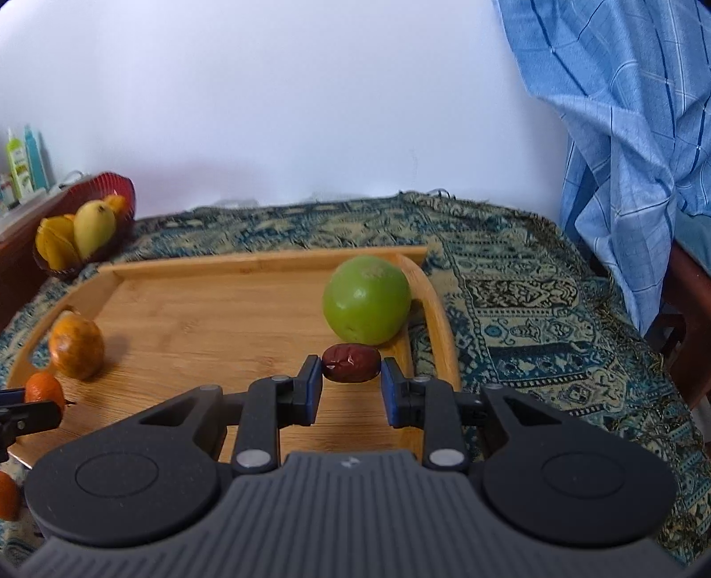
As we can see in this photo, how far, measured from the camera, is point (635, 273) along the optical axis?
0.309 meters

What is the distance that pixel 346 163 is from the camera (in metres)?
0.554

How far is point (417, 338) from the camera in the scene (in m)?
0.221

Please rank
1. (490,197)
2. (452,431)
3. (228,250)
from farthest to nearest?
(490,197)
(228,250)
(452,431)

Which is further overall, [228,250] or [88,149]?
[88,149]

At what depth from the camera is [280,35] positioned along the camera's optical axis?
43.0 cm

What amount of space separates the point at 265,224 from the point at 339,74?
280 millimetres

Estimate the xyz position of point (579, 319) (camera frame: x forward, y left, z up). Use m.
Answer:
(0.249, -0.207, -0.033)

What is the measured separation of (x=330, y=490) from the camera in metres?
0.048

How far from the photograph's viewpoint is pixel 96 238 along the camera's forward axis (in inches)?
14.52

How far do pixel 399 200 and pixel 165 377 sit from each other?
0.405 m

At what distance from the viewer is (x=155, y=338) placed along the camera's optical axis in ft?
0.795

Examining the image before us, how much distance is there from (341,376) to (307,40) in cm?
53.4

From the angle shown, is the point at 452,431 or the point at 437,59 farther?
the point at 437,59

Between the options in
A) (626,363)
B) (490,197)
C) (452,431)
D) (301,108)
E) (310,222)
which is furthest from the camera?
(490,197)

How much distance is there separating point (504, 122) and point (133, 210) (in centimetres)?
63.8

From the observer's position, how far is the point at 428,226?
40.3 centimetres

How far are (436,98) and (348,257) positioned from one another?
14.35 inches

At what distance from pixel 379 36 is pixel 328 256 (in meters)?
0.400

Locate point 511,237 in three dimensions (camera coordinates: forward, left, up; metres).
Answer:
(0.376, -0.198, 0.056)

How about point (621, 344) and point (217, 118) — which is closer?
point (621, 344)

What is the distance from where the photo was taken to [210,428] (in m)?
0.073

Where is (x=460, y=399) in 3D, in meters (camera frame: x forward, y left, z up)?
(0.091, -0.032, -0.034)
